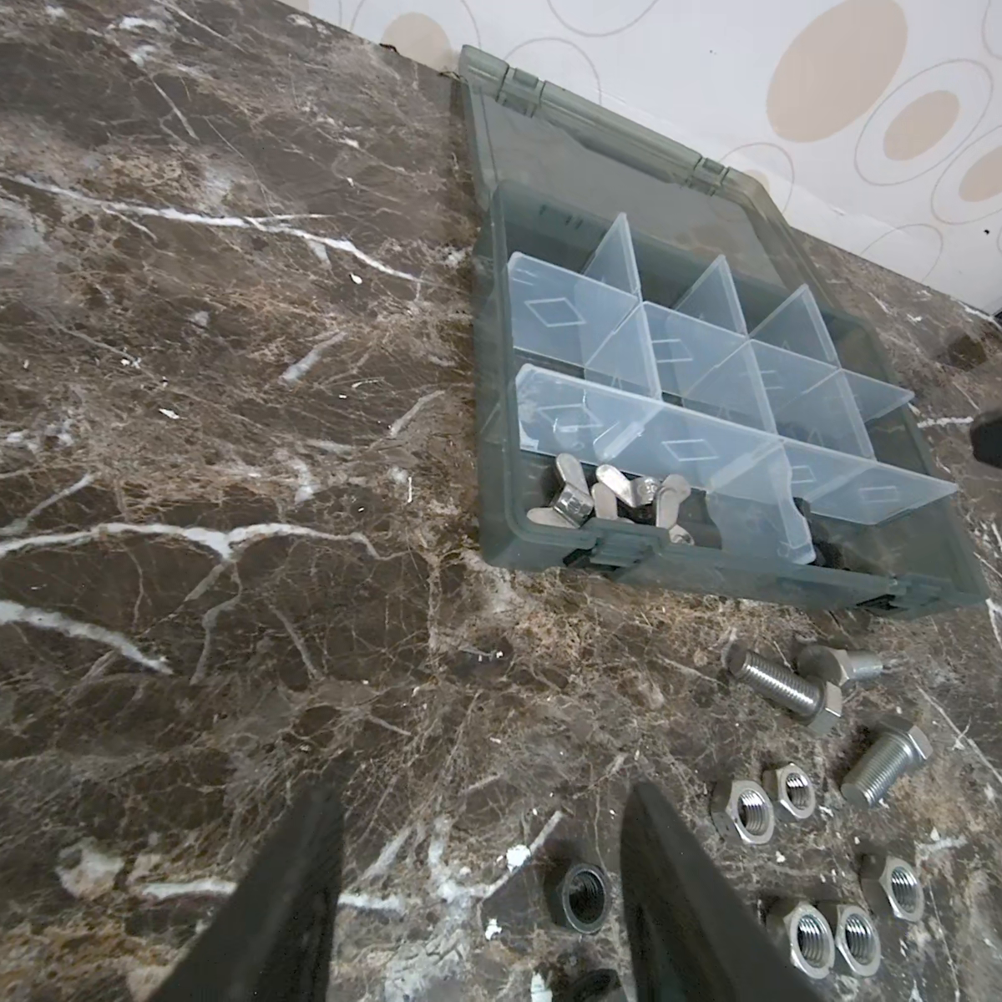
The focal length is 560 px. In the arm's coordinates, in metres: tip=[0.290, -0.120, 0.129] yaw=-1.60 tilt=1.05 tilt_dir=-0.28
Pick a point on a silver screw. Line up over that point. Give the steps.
Silver screw: pixel (900, 749)
Going straight down, the gripper lands at: (343, 834)
Offset right in the picture ≈ 0.273 m
Offset up in the picture ≈ 0.035 m
Picture right, in the arm's axes = (cos(yaw), sin(yaw)) = (cos(-1.60), sin(-1.60)) = (-0.029, -1.000)
Picture up, in the arm's axes = (-sin(yaw), cos(yaw)) = (1.000, -0.029)
Move = offset right × picture right + offset up × picture up = 0.273 × (-0.029, -1.000) + 0.035 × (1.000, -0.029) = (0.027, -0.274) m
Target = tip + move = (0.290, -0.120) + (0.027, -0.274) = (0.317, -0.394) m
Length of the move = √(0.027² + (-0.274)²) = 0.275 m
Already lined up (within 0.02 m)? 0.275 ≥ 0.02, so no
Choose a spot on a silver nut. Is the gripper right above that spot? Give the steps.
Silver nut: pixel (889, 882)
Going straight down, the gripper lands at: (343, 834)
Offset right in the picture ≈ 0.251 m
Offset up in the picture ≈ -0.019 m
Picture right, in the arm's axes = (cos(yaw), sin(yaw)) = (cos(-1.60), sin(-1.60)) = (-0.029, -1.000)
Picture up, in the arm's axes = (-sin(yaw), cos(yaw)) = (1.000, -0.029)
Move = offset right × picture right + offset up × picture up = 0.251 × (-0.029, -1.000) + (-0.019) × (1.000, -0.029) = (-0.026, -0.250) m
Target = tip + move = (0.290, -0.120) + (-0.026, -0.250) = (0.264, -0.370) m
Length of the move = √((-0.026)² + (-0.250)²) = 0.251 m
Lined up (within 0.02 m)? 0.251 ≥ 0.02, so no
